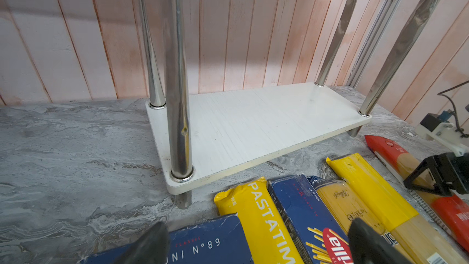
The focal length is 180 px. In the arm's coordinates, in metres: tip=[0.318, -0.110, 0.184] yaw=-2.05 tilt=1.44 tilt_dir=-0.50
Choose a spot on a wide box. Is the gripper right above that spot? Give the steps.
Wide box: at (205, 256)
Spot straight below the gripper: below the image
Offset right in the image ≈ -0.032 m
Offset up in the image ≈ 0.031 m
Image right, in the arm's axes = (cos(yaw), sin(yaw)) = (cos(-2.05), sin(-2.05)) = (-0.461, -0.887)
Image up, in the arm's axes = (-sin(yaw), cos(yaw)) = (0.887, -0.461)
Move = offset right × image right + offset up × image up = -0.032 × (-0.461, -0.887) + 0.031 × (0.887, -0.461) = (0.042, 0.014) m
New position = tip + move = (0.318, -0.110) + (0.042, 0.014) = (0.360, -0.096) m
Length of the move = √(0.042² + 0.014²) = 0.044 m
Lined up (within 0.02 m)? 0.044 ≥ 0.02, so no
